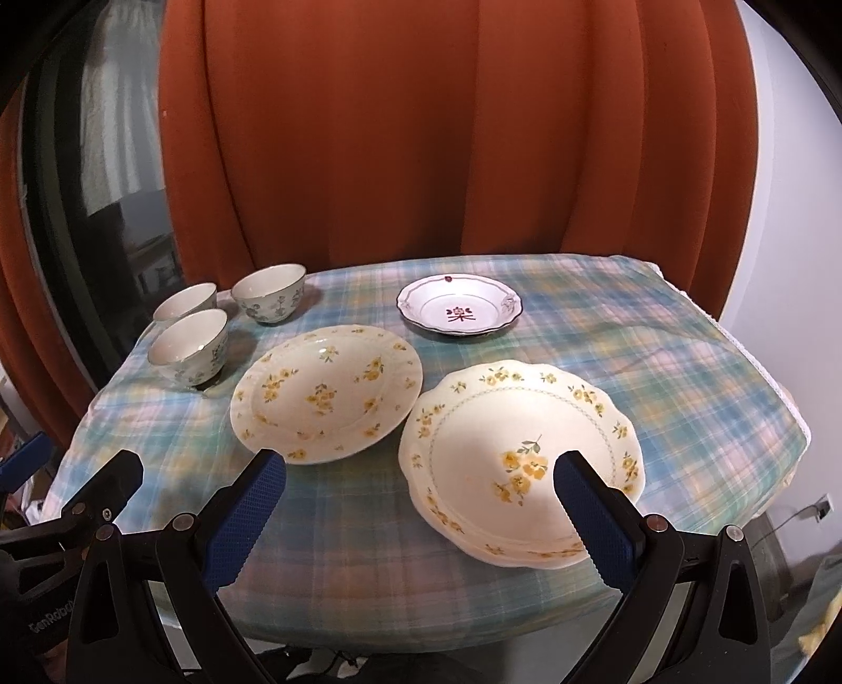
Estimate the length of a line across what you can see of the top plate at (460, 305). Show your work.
True size ≈ 17.3 cm
Edges: (397, 304), (521, 304)
Size in the image = 521 − 397 = 124 px
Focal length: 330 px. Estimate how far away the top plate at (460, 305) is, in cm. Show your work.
Distance from the camera = focal length × true size ÷ size in the image = 330 × 17.3 ÷ 124 = 46.0 cm
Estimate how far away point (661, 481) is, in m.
0.233
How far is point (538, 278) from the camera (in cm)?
57.2
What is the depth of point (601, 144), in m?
0.462
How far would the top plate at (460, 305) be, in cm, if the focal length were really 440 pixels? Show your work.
Distance from the camera = focal length × true size ÷ size in the image = 440 × 17.3 ÷ 124 = 61.4 cm
